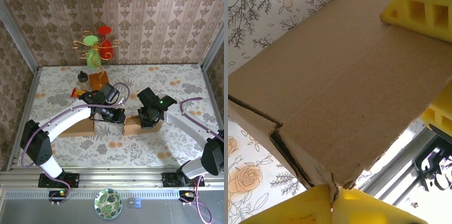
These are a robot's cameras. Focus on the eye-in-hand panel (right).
Prompt: Along the direction of approach, how far does the box near x=344, y=82 lie ahead of the tips?
Options: 2.8 centimeters | 5.6 centimeters
Response: 2.8 centimeters

Prompt: Give me the side offset to the box near x=344, y=82, measured from the fingertips.
Response: right: 0.5 centimeters

Prompt: In the wrist-mounted camera's frame, is an up or a down shift needed to point at the box near x=344, y=82?
Options: up | down
Response: up

